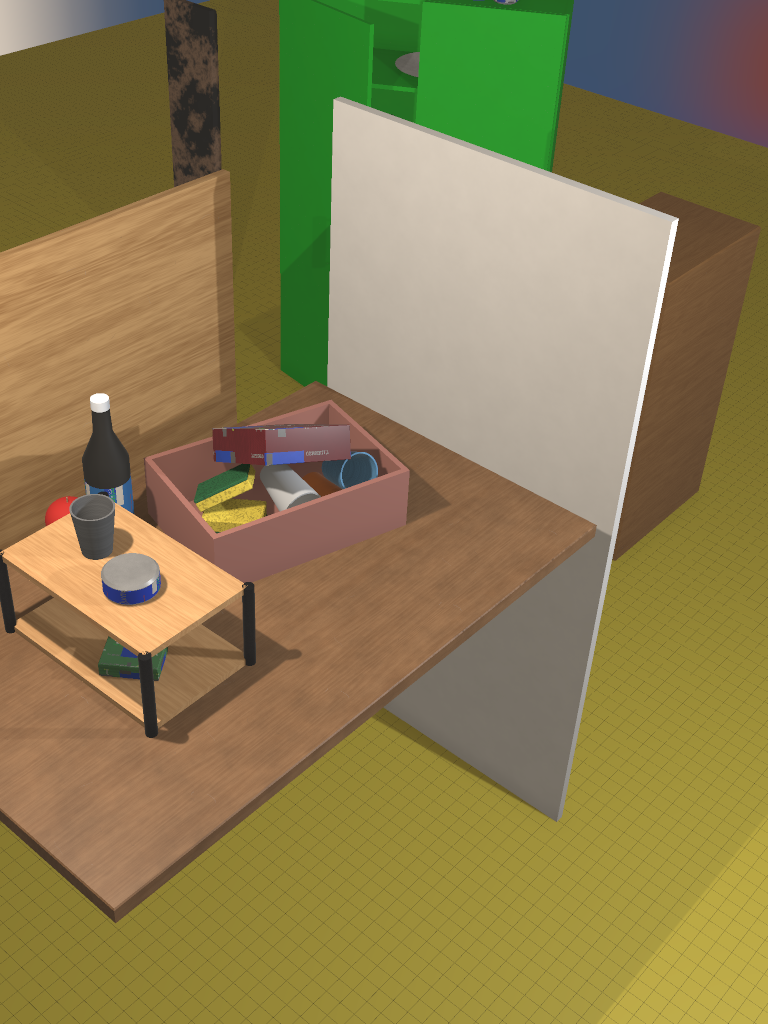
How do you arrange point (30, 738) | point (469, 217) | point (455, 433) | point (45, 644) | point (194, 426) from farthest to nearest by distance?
1. point (194, 426)
2. point (455, 433)
3. point (469, 217)
4. point (45, 644)
5. point (30, 738)

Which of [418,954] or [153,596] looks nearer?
[153,596]

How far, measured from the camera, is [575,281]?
87.14 inches

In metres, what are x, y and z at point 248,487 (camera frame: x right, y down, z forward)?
(-0.233, -0.042, 2.251)

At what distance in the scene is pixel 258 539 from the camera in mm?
2148

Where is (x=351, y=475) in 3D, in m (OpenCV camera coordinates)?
(-0.058, -0.065, 2.328)

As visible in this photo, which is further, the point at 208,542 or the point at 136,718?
the point at 208,542

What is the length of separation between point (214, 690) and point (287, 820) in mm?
981

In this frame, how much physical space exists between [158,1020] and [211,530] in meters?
1.02

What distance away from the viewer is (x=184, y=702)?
6.406 ft

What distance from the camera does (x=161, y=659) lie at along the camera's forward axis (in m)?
1.99

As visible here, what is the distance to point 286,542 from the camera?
2.19 meters

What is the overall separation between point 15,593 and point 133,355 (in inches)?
26.37

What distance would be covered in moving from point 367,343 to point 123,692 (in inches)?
38.20

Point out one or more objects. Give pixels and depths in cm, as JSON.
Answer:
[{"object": "cup", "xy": [286, 486], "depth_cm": 224.4}]

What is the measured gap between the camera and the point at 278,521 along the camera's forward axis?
2152mm

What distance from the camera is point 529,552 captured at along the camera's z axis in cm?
229.1

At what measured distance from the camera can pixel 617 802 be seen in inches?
116.71
